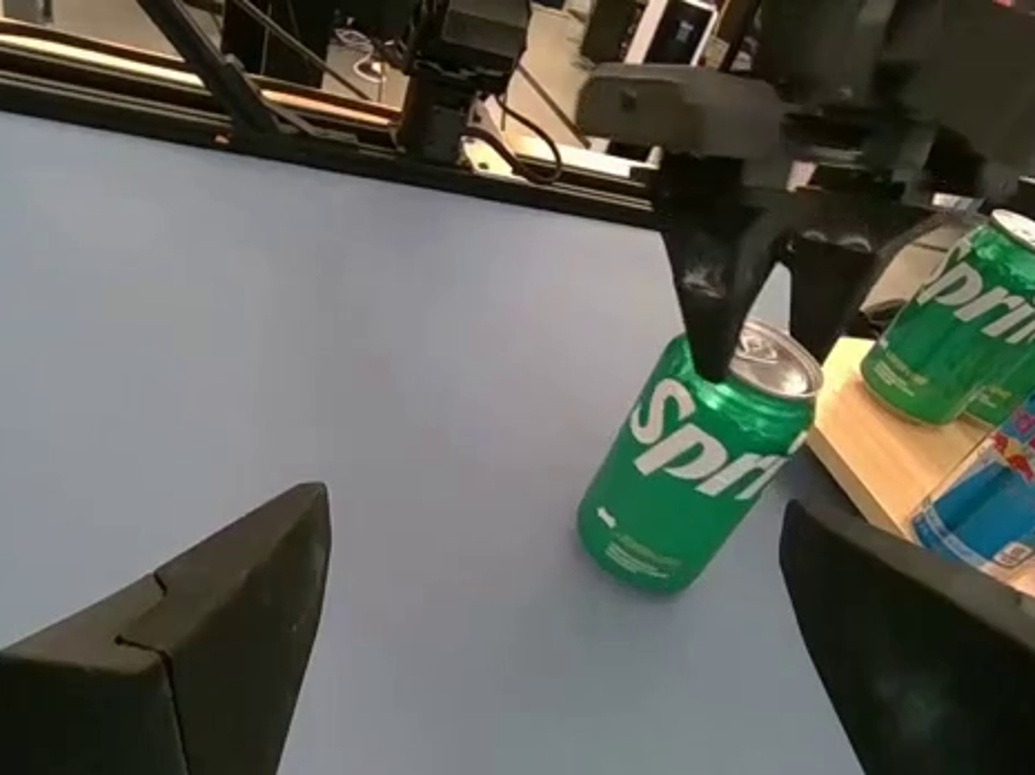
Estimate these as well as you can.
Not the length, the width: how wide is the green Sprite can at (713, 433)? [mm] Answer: 59
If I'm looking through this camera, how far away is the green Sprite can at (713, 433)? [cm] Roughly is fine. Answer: 27
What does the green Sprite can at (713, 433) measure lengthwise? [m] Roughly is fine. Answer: 0.12
